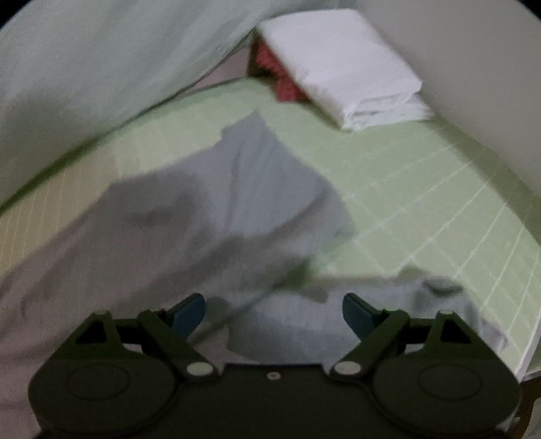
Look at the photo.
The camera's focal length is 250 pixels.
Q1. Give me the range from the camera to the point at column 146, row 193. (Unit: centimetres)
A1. That's 27 cm.

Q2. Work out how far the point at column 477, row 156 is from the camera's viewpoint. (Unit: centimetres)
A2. Around 33 cm.

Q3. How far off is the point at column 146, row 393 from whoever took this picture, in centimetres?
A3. The camera is 4 cm from the point at column 146, row 393.

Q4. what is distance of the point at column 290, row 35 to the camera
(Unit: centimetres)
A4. It's about 37 cm away.

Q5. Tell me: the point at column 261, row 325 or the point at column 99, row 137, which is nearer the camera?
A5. It looks like the point at column 261, row 325 is nearer.

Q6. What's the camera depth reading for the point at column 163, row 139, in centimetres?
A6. Looks like 34 cm.

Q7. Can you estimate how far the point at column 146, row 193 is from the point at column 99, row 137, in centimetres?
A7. About 23 cm, straight-line.

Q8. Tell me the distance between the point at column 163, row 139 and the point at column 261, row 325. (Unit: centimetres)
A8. Roughly 32 cm in a straight line.

